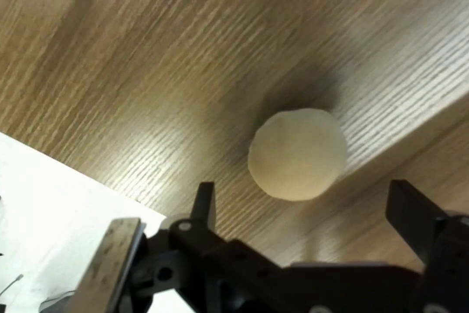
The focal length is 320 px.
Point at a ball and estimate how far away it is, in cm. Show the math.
Location: (297, 155)
Endpoints: (247, 162), (347, 148)
Span in the image = √((347 − 247)² + (162 − 148)²) = 101 px
Physical span ≈ 5.1 cm
Distance = focal length × physical span / span in the image = 320 × 5.1 / 101 = 16.2 cm
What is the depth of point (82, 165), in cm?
19.7
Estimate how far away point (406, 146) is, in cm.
19.7
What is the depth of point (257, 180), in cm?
16.5
